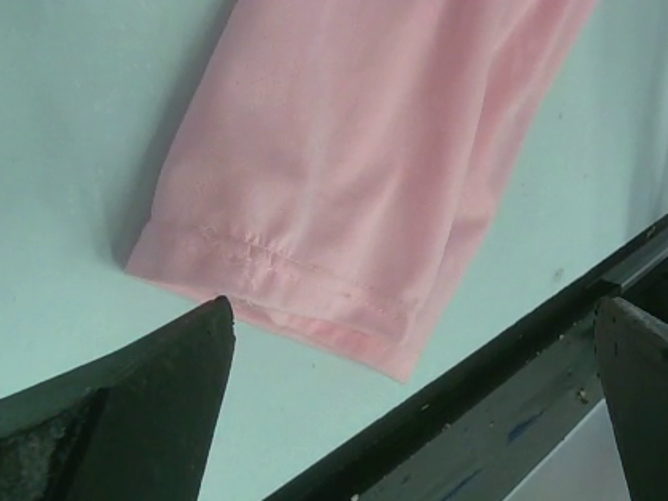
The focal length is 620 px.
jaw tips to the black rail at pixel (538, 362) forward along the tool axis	14.0 cm
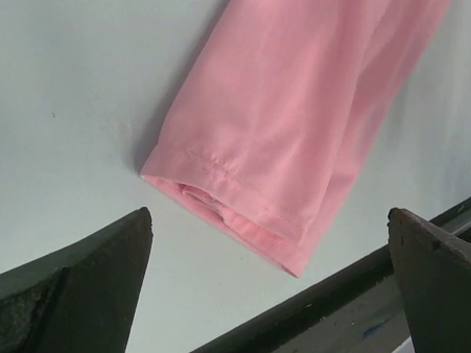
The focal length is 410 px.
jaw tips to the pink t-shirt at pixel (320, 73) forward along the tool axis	15.9 cm
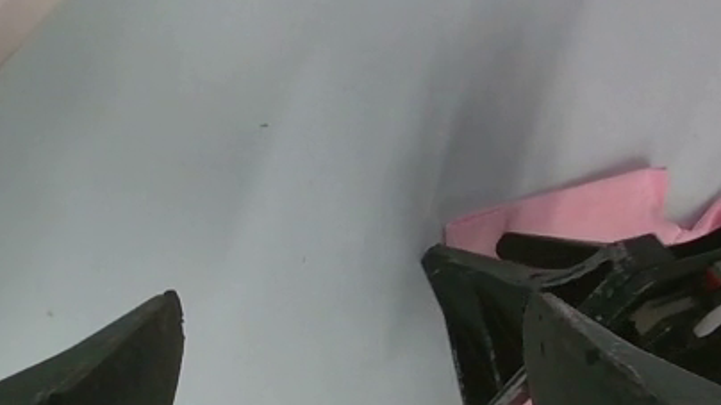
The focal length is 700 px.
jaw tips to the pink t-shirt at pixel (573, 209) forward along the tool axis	15.8 cm
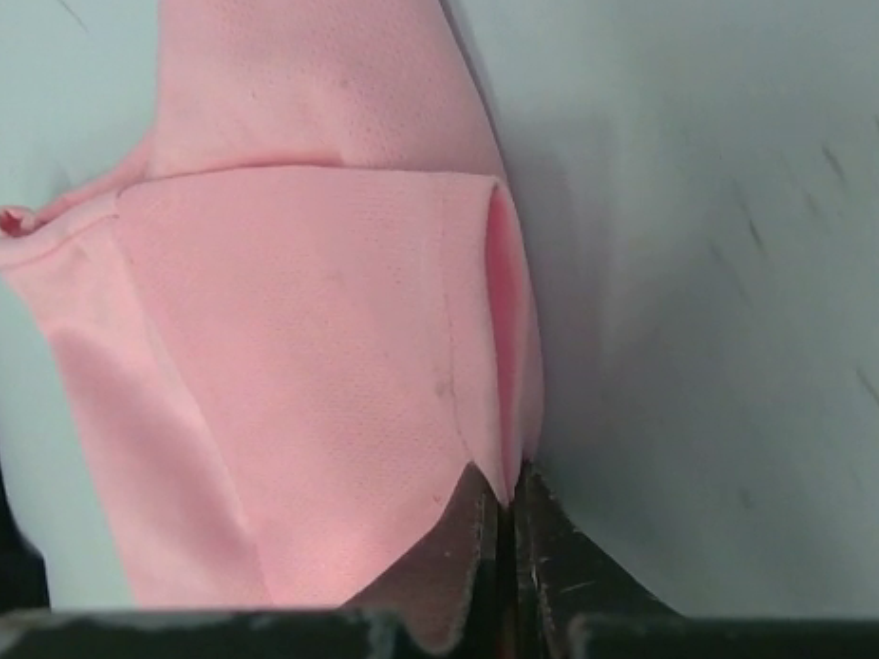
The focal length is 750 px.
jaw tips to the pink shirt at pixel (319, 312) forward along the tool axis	3.8 cm
